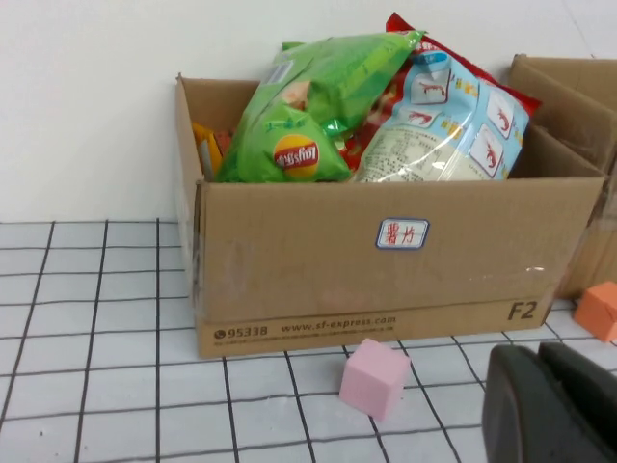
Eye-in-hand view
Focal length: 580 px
1. how far is the green bag @ [300, 116] from the pink cube @ [375, 379] in real life
[centimeters] Format: JSON
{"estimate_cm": 19}
2. Can I get the width of the pink cube @ [375, 379], in centimeters? Format: JSON
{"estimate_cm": 4}
